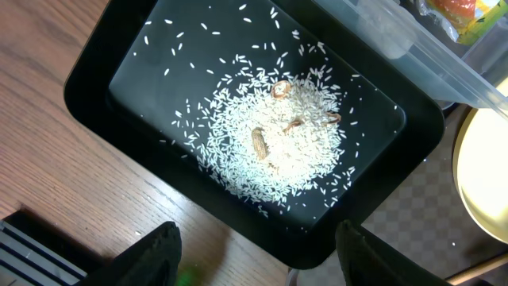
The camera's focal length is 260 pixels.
Which way is the black tray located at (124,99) from the fingertips, left or right, and how far?
Answer:
Left: 12.7 cm
How far forward must the end effector still travel before its fingertips come level with the black tray?
Answer:
17.0 cm
